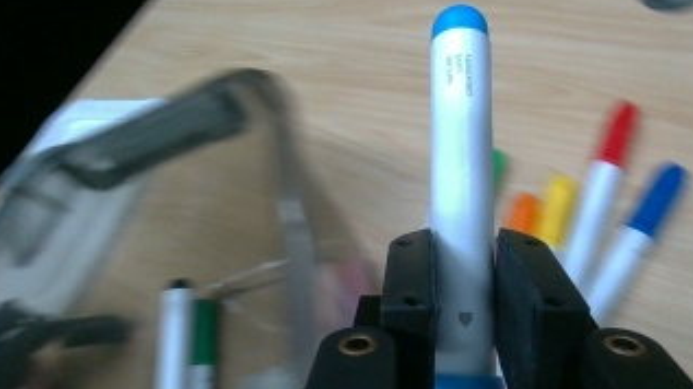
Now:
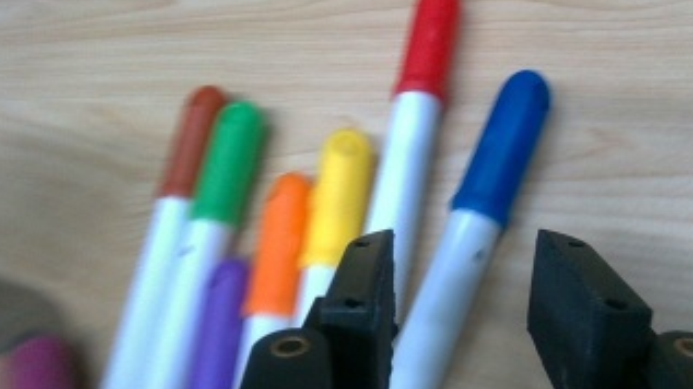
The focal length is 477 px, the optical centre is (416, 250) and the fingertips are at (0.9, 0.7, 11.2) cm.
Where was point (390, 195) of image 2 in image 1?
[585, 216]
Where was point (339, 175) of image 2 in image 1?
[560, 199]
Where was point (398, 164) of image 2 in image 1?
[592, 200]
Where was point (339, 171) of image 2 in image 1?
[560, 197]
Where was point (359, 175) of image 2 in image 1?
[569, 201]
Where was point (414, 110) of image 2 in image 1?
[604, 172]
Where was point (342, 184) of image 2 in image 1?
[559, 204]
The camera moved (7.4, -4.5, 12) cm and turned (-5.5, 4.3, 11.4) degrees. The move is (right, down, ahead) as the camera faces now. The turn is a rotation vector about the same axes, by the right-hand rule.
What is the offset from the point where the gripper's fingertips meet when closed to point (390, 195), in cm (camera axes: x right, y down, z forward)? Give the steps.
In image 1: (585, 216)
Lens distortion: small
With the camera's turn undone = (585, 216) rotated by (5.5, -4.3, -11.4) degrees = (534, 142)
Parallax in x = 534 − 390 = 144 px
Pixels from centre = 534 − 416 = 118 px
Depth = (focal length × move right − pixels from centre × move ahead) ÷ parallax = (477 × 7.4 − 118 × 12) ÷ 144 = (3529.8 − 1416) ÷ 144 = 2113.8 ÷ 144 = 14.7 cm
Right of the camera = (x − centre x) × depth ÷ focal length = (390 − 416) × 14.7 ÷ 477 = -0.8 cm
Down from the camera = (y − centre y) × depth ÷ focal length = (195 − 250) × 14.7 ÷ 477 = -1.7 cm
From the fingertips = (right, down, depth) − fingertips = (-0.8, -1.7, 14.7) − (0.9, 0.7, 11.2) = (-1.7, -2.4, 3.5) cm
Between the fingers? no
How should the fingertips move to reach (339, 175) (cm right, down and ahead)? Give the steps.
In image 1: (560, 199)
Lens distortion: small
With the camera's turn undone = (560, 199) rotated by (5.5, -4.3, -11.4) degrees = (507, 130)
Parallax in x = 507 − 339 = 168 px
Pixels from centre = 507 − 416 = 91 px
Depth = (focal length × move right − pixels from centre × move ahead) ÷ parallax = (477 × 7.4 − 91 × 12) ÷ 168 = (3529.8 − 1092) ÷ 168 = 2437.8 ÷ 168 = 14.5 cm
Right of the camera = (x − centre x) × depth ÷ focal length = (339 − 416) × 14.5 ÷ 477 = -2.3 cm
Down from the camera = (y − centre y) × depth ÷ focal length = (175 − 250) × 14.5 ÷ 477 = -2.3 cm
From the fingertips = (right, down, depth) − fingertips = (-2.3, -2.3, 14.5) − (0.9, 0.7, 11.2) = (-3.2, -3.0, 3.3) cm
Between the fingers? no
